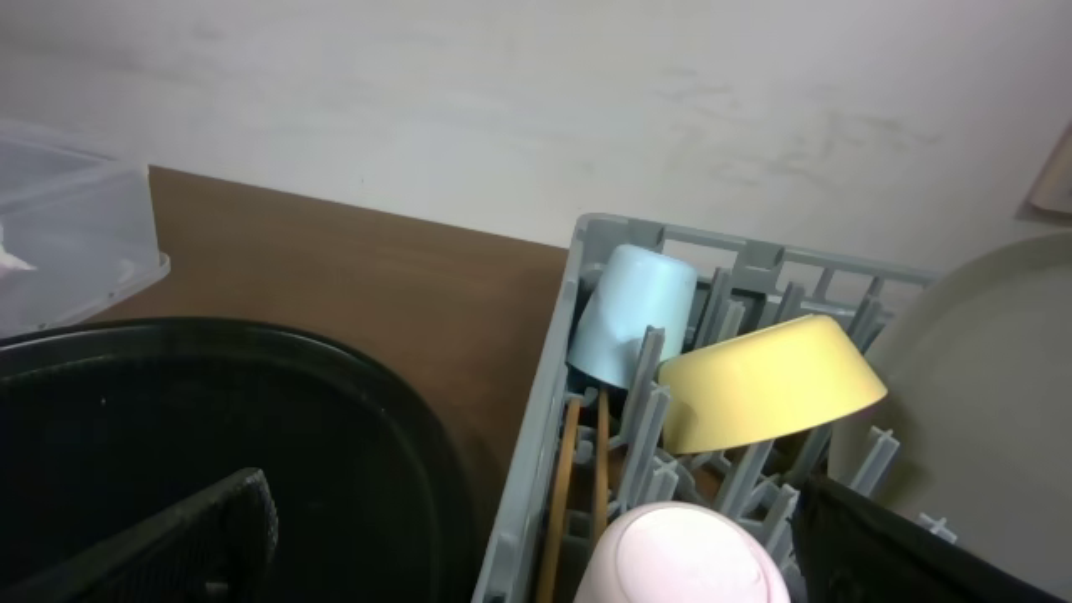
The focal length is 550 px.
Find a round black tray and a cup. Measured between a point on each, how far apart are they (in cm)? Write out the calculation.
Round black tray: pixel (151, 404), depth ≈ 33.1 cm
Cup: pixel (642, 298), depth ≈ 33.3 cm
Difference in the image plane ≈ 30.8 cm
Depth difference = 33.3 − 33.1 = 0.2 cm
Straight-line distance = √(difference in the image plane² + depth difference²) = √(30.8² + 0.2²) = 30.8 cm
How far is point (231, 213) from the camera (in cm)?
60.3
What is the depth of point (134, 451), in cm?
30.0
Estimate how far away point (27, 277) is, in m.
0.361
